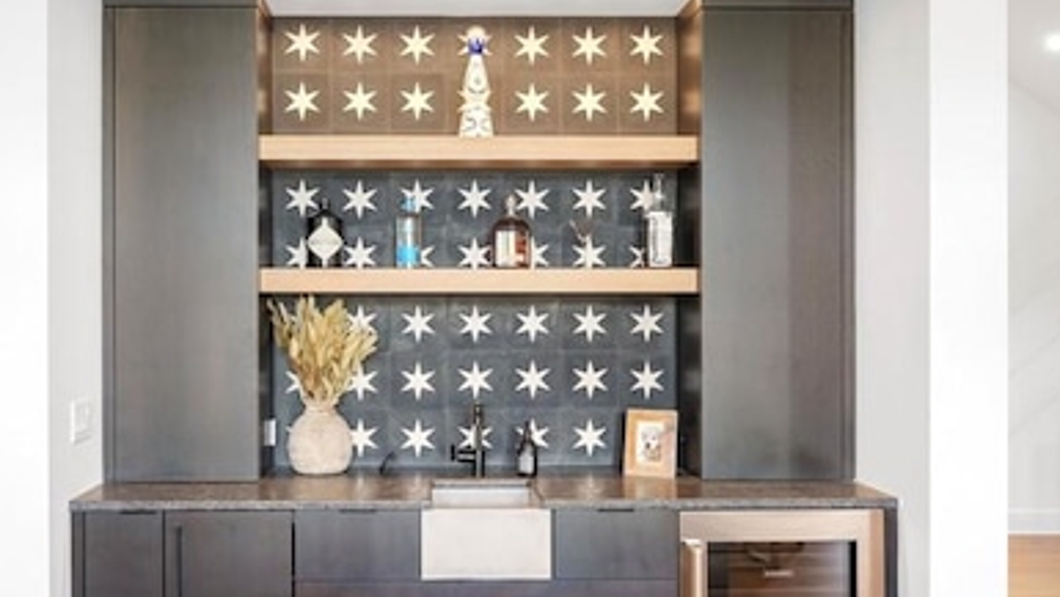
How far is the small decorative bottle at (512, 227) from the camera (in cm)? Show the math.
Edge pixels: (514, 195), (514, 269)
Physical size ≈ 25.0 cm
Apparent size = 269 − 195 = 74 px
Focal length ≈ 1080 px
Depth = focal length × physical size / apparent size = 1080 × 25.0 / 74 = 364.9 cm
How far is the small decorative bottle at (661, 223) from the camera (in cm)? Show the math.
Edge pixels: (659, 188), (659, 268)
Physical size ≈ 26.9 cm
Apparent size = 268 − 188 = 80 px
Depth = focal length × physical size / apparent size = 1080 × 26.9 / 80 = 363.1 cm
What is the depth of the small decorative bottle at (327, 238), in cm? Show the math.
Edge pixels: (321, 201), (321, 268)
Physical size ≈ 22.8 cm
Apparent size = 268 − 201 = 67 px
Depth = focal length × physical size / apparent size = 1080 × 22.8 / 67 = 367.5 cm
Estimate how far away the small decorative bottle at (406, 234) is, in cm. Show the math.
Edge pixels: (408, 192), (408, 269)
Physical size ≈ 26.3 cm
Apparent size = 269 − 192 = 77 px
Depth = focal length × physical size / apparent size = 1080 × 26.3 / 77 = 368.9 cm
